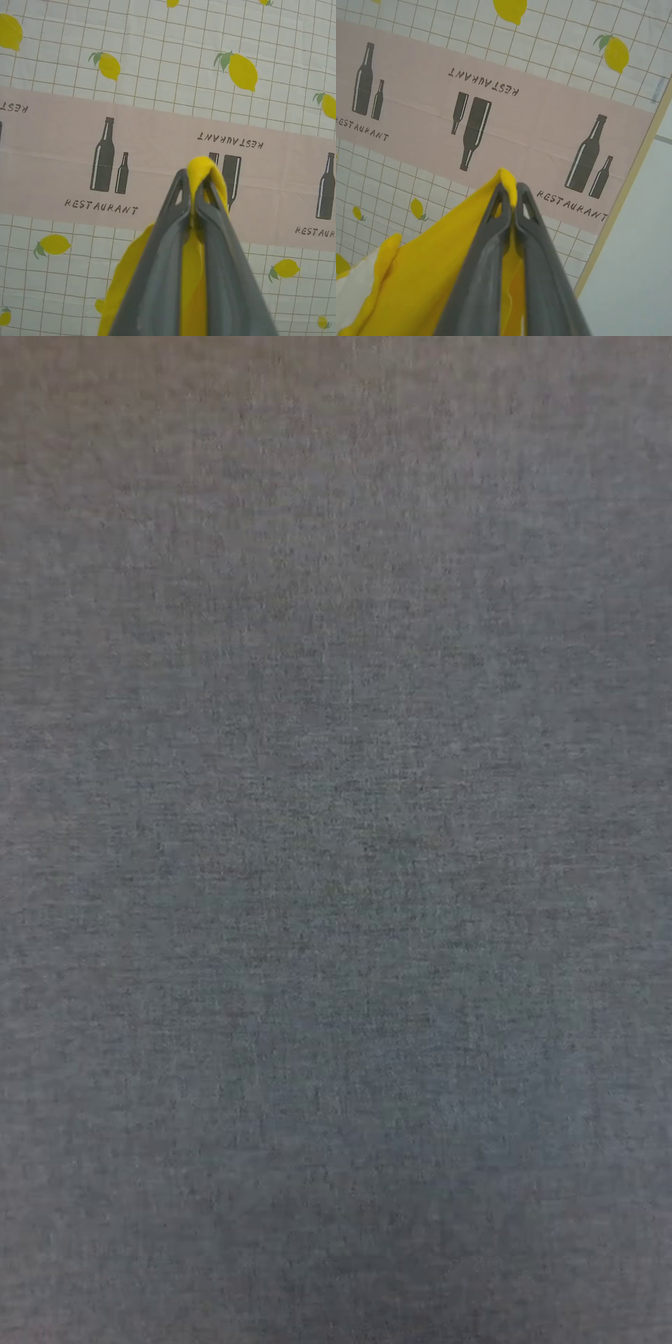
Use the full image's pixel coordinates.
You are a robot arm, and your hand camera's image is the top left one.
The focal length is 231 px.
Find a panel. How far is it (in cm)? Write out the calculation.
Location: (71, 140)
Edge pixels: (110, 226), (129, 107)
Apparent size = √((129 - 110)² + (226 - 107)²) = 121 px
Real size ≈ 29.3 cm
Distance from the camera = focal length · real size / apparent size = 231 · 29.3 / 121 = 55.9 cm
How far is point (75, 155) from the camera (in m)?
0.549
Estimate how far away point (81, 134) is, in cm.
55.1
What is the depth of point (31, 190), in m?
0.540
